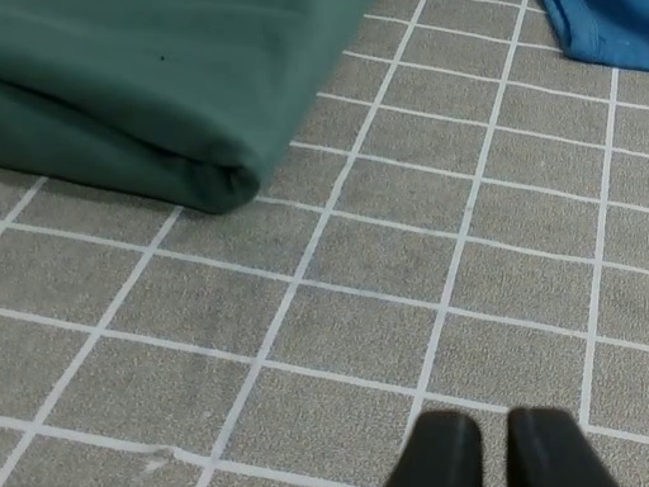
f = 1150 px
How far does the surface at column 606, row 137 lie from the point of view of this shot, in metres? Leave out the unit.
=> 0.452
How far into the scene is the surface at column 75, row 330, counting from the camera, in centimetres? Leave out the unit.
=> 34.1
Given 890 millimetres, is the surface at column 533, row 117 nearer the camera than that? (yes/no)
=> yes
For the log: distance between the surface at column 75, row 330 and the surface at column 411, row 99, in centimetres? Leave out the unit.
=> 18.4
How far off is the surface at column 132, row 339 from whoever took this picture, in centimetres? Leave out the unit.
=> 33.9
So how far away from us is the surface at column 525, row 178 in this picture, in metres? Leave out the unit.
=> 0.422
